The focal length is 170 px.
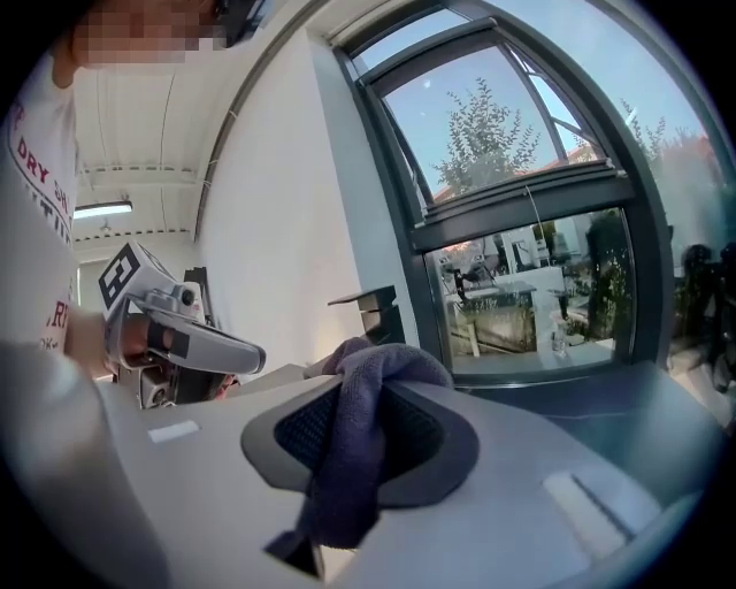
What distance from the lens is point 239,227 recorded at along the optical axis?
79.4 centimetres

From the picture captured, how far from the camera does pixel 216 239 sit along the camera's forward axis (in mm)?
1272

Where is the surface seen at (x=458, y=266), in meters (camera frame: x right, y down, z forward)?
(0.346, -0.093, 0.595)

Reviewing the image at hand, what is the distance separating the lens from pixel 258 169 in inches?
23.98

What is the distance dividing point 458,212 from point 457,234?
0.066 metres

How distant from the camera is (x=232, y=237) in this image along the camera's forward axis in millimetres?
899

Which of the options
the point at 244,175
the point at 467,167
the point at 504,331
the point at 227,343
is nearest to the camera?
the point at 227,343

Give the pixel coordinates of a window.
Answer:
(519, 207)

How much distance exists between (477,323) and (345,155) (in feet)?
2.356

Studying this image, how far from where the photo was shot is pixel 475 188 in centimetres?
46.4

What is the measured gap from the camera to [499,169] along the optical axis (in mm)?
408

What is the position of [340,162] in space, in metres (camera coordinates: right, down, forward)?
(-0.059, -0.318, 0.370)

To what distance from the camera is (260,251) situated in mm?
638

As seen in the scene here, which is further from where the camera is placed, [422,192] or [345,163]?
[422,192]

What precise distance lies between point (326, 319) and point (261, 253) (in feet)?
1.431

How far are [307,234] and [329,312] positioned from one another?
0.213 m

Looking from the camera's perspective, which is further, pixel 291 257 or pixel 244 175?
pixel 244 175

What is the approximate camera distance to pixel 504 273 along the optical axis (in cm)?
50.7
